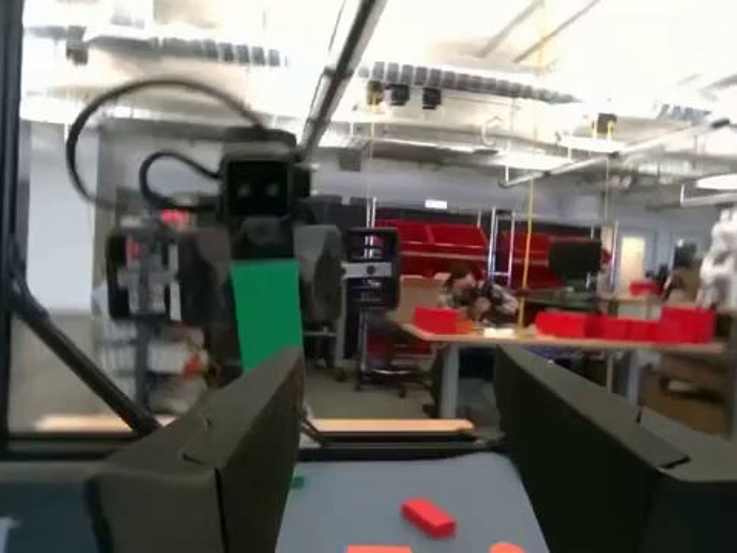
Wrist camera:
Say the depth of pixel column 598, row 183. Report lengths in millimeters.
4835 mm
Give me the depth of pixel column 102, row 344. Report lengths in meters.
2.540 m
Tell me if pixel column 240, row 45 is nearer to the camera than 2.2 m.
no
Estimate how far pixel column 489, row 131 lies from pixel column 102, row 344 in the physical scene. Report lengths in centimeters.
369.1 cm
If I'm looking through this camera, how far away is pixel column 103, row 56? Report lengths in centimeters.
389.3 cm
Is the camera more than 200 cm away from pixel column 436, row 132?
yes
